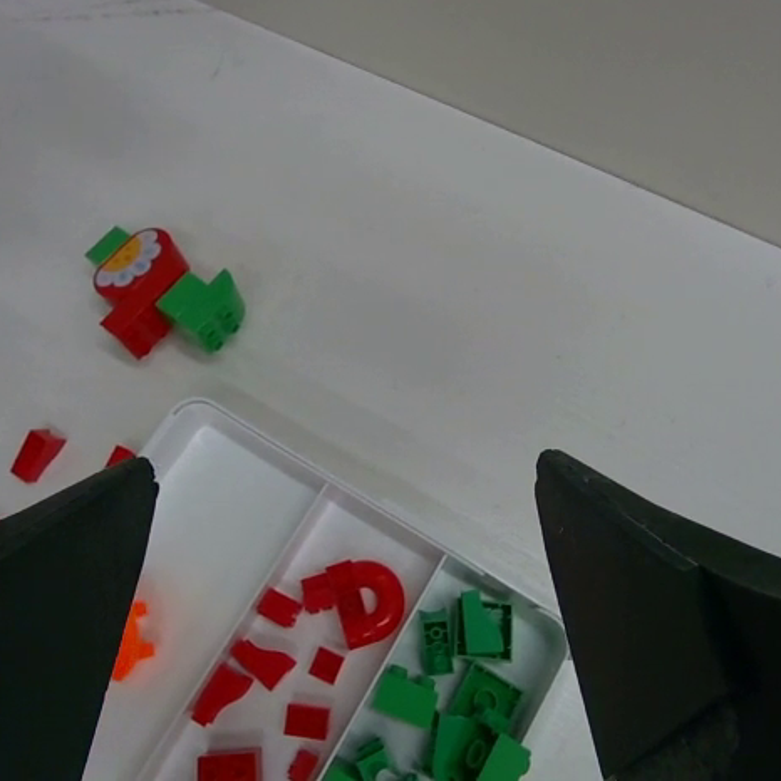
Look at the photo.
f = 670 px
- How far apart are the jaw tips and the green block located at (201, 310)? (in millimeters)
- 299 millimetres.
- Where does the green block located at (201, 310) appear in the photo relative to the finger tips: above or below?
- Above.
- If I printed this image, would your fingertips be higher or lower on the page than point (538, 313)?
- Lower.
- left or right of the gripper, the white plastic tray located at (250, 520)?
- Left.
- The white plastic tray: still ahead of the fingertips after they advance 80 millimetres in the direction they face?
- Yep.
